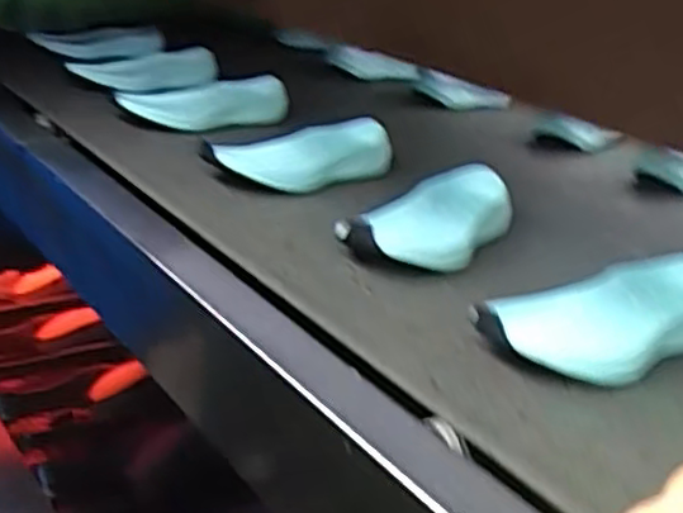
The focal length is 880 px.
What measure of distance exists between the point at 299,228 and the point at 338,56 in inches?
27.11

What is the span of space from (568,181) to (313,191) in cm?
33.7

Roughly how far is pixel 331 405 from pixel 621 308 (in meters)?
0.213

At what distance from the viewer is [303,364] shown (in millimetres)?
514

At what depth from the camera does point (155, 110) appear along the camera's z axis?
100.9 centimetres

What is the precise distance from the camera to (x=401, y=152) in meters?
1.182

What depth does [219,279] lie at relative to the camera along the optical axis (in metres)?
0.631

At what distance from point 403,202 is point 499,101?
0.542m

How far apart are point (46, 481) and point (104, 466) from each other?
7.5cm

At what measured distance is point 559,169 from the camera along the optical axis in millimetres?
1039

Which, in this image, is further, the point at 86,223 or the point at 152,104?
the point at 152,104

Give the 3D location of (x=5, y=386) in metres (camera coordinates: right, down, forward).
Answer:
(-0.535, 0.208, 1.435)

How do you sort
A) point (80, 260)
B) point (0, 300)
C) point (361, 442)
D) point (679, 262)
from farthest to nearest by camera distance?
1. point (0, 300)
2. point (80, 260)
3. point (679, 262)
4. point (361, 442)

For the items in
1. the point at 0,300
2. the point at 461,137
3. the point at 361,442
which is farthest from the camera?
the point at 0,300

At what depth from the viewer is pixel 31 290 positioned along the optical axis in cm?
163.4

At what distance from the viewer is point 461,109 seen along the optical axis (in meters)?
1.261

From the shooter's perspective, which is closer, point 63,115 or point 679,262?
point 679,262

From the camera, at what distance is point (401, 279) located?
66.0cm

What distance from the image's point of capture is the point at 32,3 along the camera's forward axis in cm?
120.7

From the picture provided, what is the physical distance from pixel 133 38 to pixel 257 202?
62.7 cm

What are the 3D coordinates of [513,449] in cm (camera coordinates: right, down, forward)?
(9.0, 10.1, 46.0)

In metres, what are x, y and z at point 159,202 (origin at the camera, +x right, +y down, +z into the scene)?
(-0.163, -0.049, 0.796)

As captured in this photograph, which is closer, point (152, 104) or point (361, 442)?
point (361, 442)
